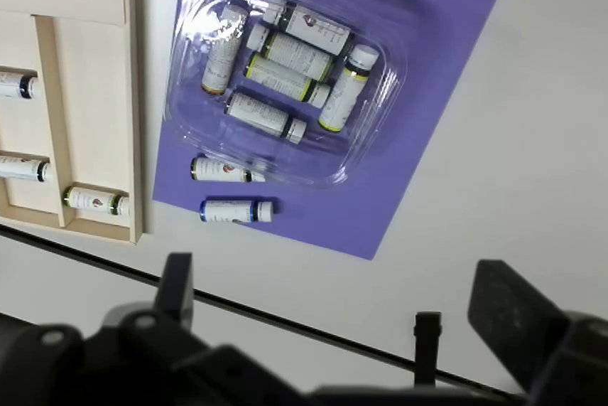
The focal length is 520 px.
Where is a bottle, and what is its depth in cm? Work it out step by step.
Pixel: (359, 63)
Edge pixels: (328, 129), (368, 46)
Size in pixels = sqrt((368 - 328)**2 + (129 - 46)**2) = 92 px
Real size ~ 8.0 cm
Depth = focal length * real size / size in pixels = 520 * 8.0 / 92 = 45.2 cm
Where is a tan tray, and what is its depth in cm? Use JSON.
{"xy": [43, 23], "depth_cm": 49.5}
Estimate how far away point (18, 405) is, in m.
0.088
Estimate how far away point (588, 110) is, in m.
0.456
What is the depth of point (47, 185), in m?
0.610
